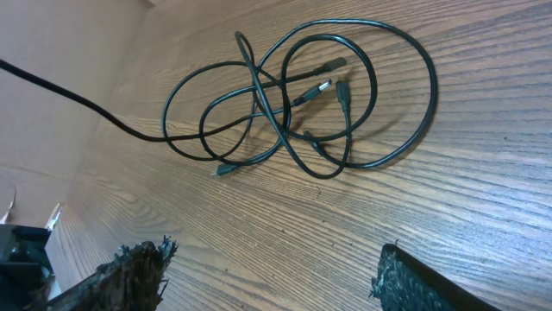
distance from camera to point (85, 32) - 84 cm.
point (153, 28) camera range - 83 cm.
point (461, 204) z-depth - 20 cm.
